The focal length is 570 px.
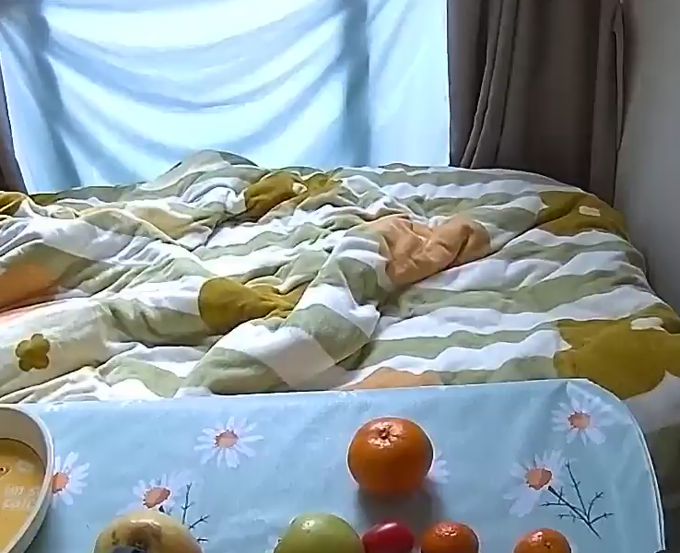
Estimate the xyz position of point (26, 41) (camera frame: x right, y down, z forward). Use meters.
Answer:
(-0.940, -0.756, 1.418)

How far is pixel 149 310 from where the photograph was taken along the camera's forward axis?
0.88m

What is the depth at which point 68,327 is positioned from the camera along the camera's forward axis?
0.85 m

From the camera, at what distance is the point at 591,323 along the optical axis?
741mm

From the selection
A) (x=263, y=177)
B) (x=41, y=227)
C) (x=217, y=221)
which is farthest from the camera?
(x=263, y=177)

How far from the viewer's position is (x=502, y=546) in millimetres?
330

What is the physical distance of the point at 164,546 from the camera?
0.29 metres

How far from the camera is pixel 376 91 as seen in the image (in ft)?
5.11

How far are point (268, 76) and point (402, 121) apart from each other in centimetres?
40.0

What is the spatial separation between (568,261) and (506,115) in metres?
0.60

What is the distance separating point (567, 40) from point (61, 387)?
1354 mm

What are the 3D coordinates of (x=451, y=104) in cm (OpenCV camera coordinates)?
(28.6, -47.3, 146.6)

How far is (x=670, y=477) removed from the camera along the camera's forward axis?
0.51 m

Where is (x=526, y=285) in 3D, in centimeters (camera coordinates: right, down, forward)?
(31.1, 0.8, 91.9)

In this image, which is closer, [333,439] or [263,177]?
[333,439]

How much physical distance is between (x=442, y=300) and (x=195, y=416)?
1.785 ft

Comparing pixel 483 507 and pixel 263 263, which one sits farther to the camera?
pixel 263 263

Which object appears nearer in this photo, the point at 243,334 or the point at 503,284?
the point at 243,334

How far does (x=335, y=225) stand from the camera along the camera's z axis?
1118mm

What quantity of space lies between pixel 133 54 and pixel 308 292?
1.08 metres

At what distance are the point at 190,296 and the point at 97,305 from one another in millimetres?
164

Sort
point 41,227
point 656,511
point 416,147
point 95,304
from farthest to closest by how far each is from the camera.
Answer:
point 416,147 → point 41,227 → point 95,304 → point 656,511

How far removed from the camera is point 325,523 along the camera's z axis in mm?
307
